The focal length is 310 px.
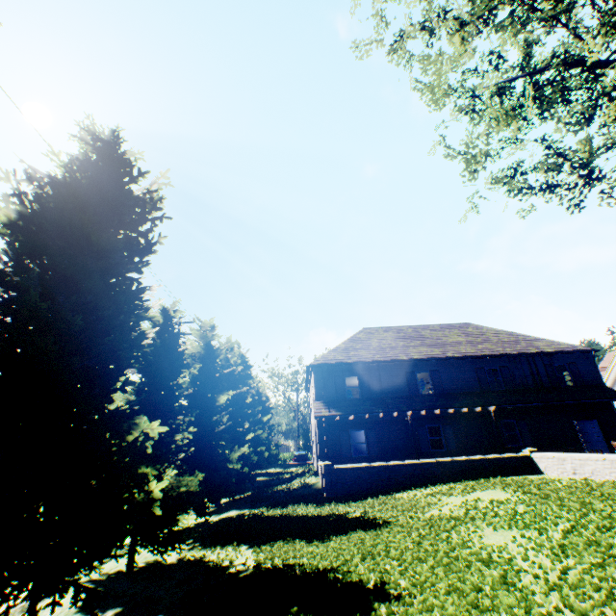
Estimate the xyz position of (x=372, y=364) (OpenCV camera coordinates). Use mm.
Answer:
(4510, 3968, 21703)

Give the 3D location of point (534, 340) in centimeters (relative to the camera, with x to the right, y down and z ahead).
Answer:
(1779, 253, 2417)

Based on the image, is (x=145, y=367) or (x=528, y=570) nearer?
(x=528, y=570)

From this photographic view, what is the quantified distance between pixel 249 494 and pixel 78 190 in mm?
20745

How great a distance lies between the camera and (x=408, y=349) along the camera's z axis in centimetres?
2316

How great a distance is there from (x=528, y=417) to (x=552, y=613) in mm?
20543

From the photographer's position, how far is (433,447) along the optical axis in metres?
20.0

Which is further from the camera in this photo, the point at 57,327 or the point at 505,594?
the point at 57,327

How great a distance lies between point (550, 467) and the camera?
13.7m

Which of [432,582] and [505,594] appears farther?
[432,582]

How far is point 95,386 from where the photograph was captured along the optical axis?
670cm

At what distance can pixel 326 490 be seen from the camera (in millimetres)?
14102

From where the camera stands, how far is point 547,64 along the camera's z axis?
42.9 ft

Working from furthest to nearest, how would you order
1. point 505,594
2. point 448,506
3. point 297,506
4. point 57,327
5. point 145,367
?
point 297,506, point 145,367, point 448,506, point 57,327, point 505,594

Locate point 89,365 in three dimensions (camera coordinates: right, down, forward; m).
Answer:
(-5.35, 1.40, 7.55)

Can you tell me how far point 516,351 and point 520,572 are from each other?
20603 mm

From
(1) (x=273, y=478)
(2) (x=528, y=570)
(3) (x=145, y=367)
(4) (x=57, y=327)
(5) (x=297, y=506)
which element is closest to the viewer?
(2) (x=528, y=570)

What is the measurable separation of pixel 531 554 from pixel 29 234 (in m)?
11.9

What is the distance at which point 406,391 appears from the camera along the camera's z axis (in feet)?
69.0

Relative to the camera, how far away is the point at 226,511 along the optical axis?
17.0m

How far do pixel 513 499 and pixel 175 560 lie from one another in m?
11.3

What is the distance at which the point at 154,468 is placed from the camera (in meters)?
6.59

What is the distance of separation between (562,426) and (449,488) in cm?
1326
